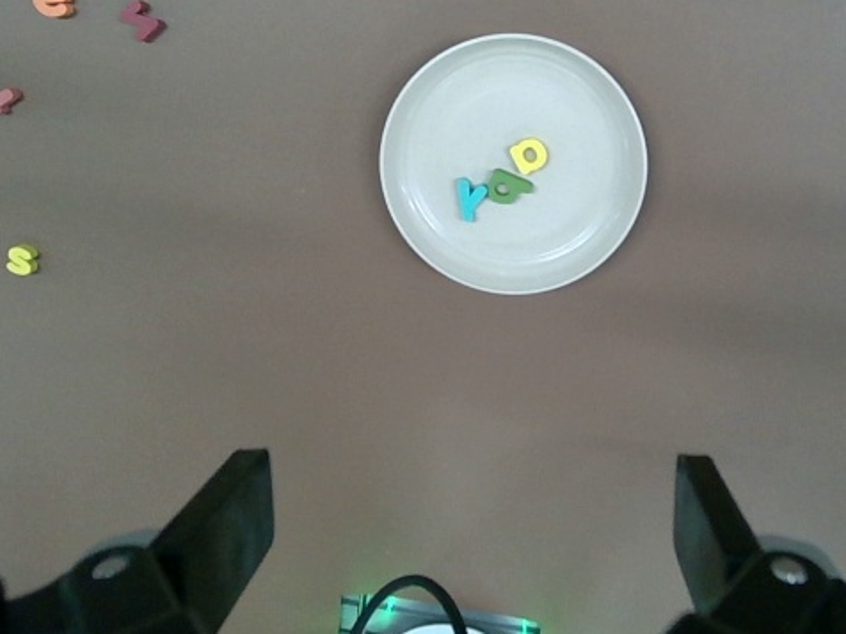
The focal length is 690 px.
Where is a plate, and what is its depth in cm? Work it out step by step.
Location: (498, 91)
Edge pixels: (381, 164), (646, 164)
Span in the image = 646 - 381 = 265 px
Real span ≈ 19.7 cm
Depth = focal length · real span / span in the image = 690 · 19.7 / 265 = 51.3 cm
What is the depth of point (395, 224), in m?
0.553
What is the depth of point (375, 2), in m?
0.502
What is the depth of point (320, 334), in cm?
58.5
